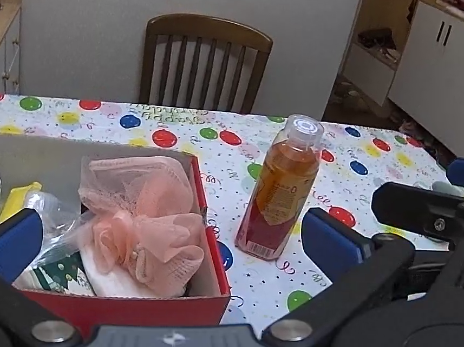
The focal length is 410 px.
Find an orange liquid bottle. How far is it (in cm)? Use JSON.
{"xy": [289, 171], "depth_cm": 42.2}
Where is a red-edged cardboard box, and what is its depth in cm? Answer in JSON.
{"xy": [24, 159], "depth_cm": 45.4}
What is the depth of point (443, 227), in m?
0.126
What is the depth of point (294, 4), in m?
1.421
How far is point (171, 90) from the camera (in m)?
1.470
